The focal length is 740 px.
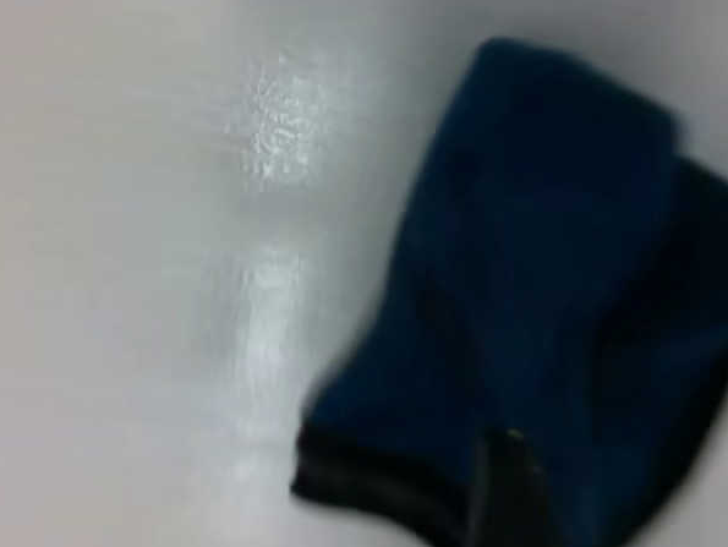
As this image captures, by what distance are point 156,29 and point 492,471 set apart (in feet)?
0.37

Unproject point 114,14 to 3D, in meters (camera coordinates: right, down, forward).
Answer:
(-0.052, -0.054, 0.155)

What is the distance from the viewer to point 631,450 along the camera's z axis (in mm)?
202

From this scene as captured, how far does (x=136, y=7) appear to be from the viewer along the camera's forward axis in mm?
155

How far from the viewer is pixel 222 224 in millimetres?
177

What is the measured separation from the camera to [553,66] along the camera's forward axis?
0.556 feet

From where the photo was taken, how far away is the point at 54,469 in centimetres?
20.0

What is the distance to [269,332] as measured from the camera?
7.48 inches

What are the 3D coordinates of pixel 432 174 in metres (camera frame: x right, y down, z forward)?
(0.016, -0.023, 0.175)

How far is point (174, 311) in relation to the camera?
0.18m

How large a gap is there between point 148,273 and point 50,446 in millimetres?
57

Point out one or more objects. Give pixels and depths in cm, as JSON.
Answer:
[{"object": "pale desk", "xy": [113, 283], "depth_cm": 18.1}]

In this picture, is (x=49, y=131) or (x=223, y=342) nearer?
(x=49, y=131)

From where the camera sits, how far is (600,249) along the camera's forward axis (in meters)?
0.18

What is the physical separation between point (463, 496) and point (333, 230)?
0.268 feet

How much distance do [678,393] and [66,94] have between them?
0.17 meters

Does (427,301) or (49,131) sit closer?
(49,131)

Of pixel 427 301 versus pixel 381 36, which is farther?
pixel 427 301
